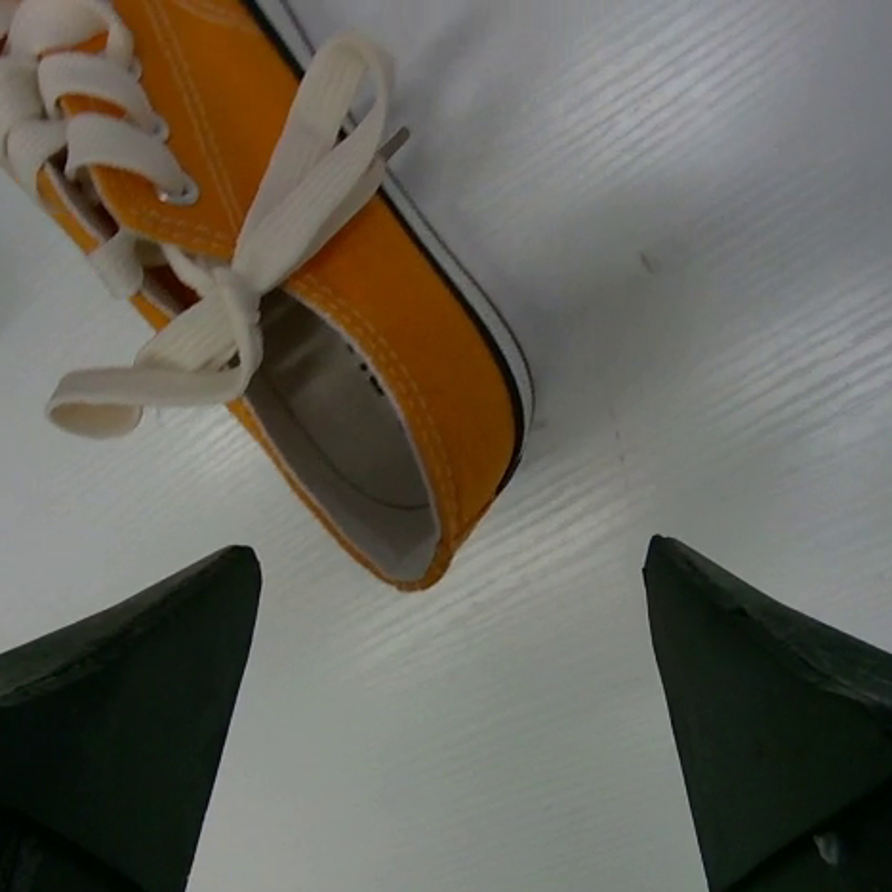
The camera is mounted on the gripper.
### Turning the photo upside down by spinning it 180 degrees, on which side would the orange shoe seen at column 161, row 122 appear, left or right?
right

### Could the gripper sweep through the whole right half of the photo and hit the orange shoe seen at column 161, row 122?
no

